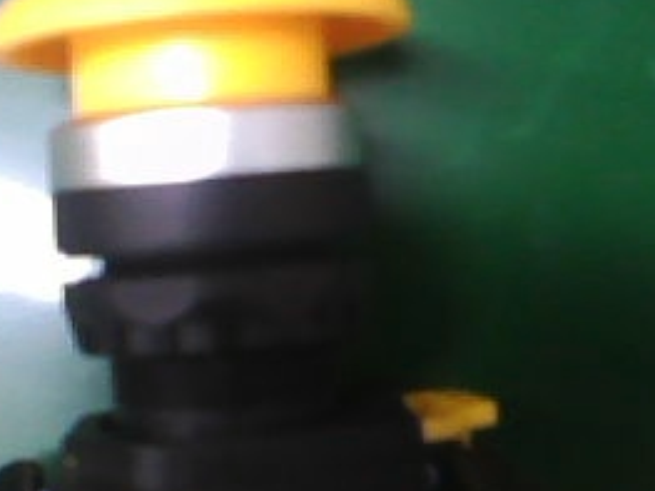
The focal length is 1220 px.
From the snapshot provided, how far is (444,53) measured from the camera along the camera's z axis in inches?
5.06

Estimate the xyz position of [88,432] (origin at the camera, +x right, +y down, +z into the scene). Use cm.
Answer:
(-2.0, 1.6, 10.2)

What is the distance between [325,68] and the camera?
0.104 m

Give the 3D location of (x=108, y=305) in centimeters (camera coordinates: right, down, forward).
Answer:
(-1.8, 0.5, 9.7)

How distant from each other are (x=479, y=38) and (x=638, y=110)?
18 millimetres

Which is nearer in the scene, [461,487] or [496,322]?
[461,487]

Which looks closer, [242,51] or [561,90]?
[242,51]

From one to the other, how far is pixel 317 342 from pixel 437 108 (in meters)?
0.039

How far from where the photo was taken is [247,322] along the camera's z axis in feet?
0.313

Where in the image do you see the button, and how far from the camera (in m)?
(205, 245), 0.095 m

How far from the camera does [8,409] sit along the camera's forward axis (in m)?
0.125

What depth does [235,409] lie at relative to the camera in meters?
0.097

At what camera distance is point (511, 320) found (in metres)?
0.129

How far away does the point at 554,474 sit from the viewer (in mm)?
128

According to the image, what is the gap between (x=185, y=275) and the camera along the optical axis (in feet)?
0.316

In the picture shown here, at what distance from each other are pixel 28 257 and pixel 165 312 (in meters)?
0.036

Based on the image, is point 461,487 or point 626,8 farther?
point 626,8

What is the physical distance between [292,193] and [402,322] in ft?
0.115
